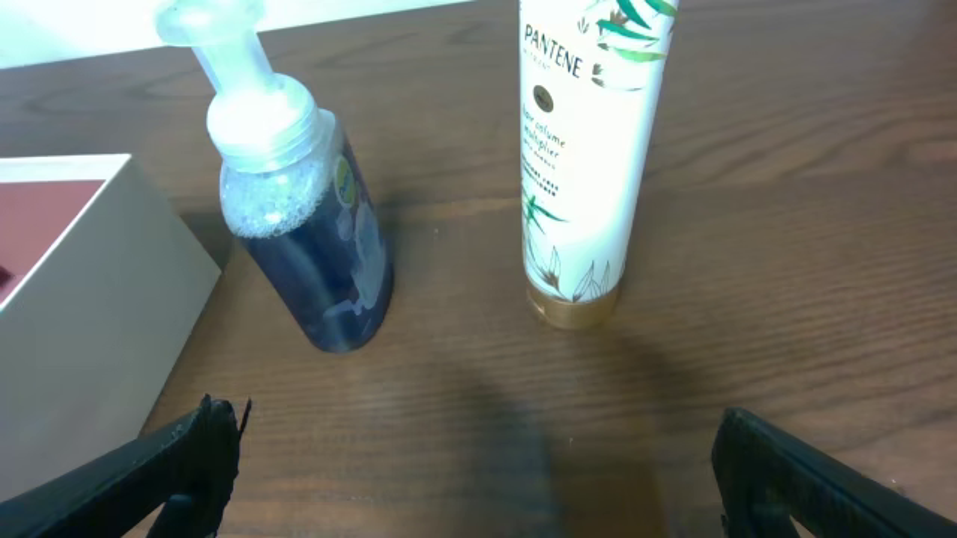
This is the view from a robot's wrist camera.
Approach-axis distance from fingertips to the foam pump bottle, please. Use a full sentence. Counting only the direction the gripper points, the foam pump bottle is ahead of the jaw tips by 111 mm.
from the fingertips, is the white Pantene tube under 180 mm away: Yes.
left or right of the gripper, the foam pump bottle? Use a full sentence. The foam pump bottle is positioned to the gripper's left.
